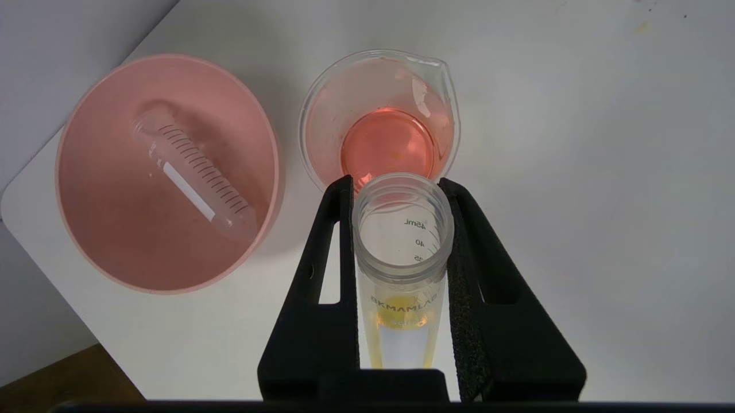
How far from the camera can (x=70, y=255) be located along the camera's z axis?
32.6cm

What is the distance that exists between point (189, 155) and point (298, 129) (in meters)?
0.08

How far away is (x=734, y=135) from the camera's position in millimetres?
256

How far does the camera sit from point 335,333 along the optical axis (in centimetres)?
7.4

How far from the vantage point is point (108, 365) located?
1.21m

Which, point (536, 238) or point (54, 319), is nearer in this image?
point (536, 238)

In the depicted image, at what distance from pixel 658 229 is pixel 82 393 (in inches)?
64.11

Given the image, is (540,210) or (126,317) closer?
(540,210)

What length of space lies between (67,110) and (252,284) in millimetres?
221

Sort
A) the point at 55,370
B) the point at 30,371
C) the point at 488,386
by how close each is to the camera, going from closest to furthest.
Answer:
the point at 488,386, the point at 30,371, the point at 55,370

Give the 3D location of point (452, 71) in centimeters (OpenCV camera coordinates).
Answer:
(6.8, -10.1, 28.2)

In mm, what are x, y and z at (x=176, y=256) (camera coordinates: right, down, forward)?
(-136, 39, 268)

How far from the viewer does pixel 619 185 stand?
0.27 meters

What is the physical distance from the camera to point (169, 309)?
1.026ft

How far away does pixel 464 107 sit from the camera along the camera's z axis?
281 mm

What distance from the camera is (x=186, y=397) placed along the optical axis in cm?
31.0

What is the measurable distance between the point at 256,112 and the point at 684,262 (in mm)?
313
